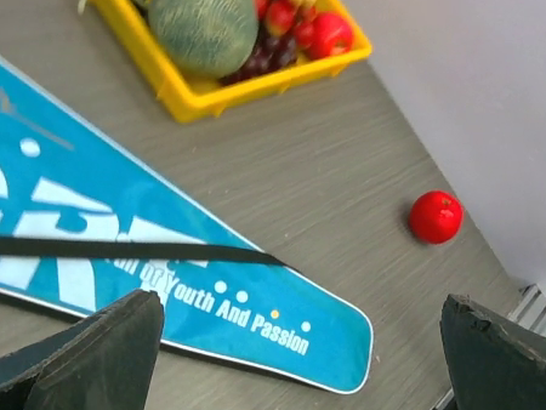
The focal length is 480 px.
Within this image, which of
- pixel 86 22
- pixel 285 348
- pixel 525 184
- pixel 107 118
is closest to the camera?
pixel 285 348

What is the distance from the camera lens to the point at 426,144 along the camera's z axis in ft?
2.811

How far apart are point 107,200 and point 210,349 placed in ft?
0.577

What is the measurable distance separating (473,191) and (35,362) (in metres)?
0.833

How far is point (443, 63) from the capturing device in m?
0.795

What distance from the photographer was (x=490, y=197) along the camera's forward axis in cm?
80.2

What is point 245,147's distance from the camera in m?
0.631

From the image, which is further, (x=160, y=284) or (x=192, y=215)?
(x=192, y=215)

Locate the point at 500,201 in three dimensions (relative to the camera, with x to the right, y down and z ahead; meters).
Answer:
(0.391, -0.006, 0.791)

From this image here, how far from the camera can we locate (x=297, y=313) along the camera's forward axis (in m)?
0.508

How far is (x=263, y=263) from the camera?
52.0cm

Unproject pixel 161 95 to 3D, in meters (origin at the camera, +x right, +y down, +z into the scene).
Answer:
(-0.129, -0.128, 0.582)

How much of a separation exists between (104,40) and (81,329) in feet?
1.839

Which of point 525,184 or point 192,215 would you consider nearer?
point 192,215

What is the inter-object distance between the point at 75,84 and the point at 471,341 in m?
0.539

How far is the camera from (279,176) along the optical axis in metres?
0.637

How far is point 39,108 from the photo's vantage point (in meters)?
0.493

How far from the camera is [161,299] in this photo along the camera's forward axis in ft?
1.509

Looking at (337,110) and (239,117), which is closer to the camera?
(239,117)

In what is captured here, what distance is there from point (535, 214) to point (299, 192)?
1.366 feet

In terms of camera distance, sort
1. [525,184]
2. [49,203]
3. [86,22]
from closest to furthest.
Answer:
[49,203], [86,22], [525,184]

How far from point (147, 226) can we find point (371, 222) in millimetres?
334

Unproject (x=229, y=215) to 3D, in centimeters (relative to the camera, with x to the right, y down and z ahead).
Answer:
(-5.0, 1.3, 57.1)
